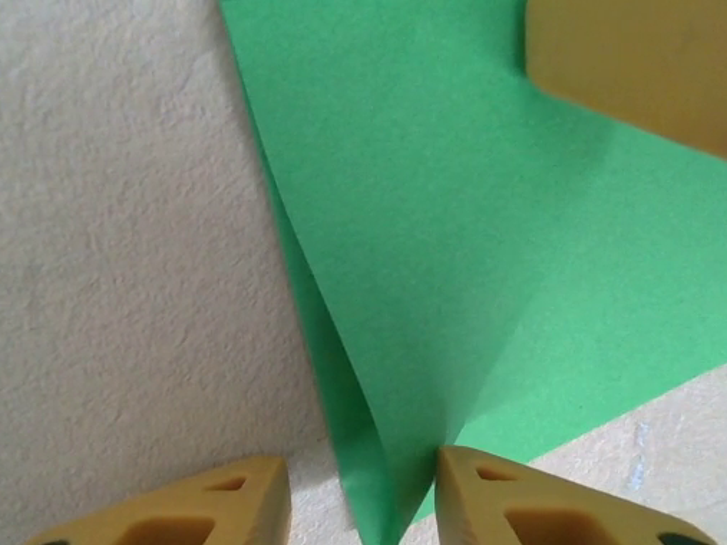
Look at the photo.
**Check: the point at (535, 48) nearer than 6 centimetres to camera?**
No

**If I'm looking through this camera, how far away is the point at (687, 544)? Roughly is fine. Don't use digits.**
Six centimetres

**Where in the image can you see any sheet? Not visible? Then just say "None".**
(501, 258)

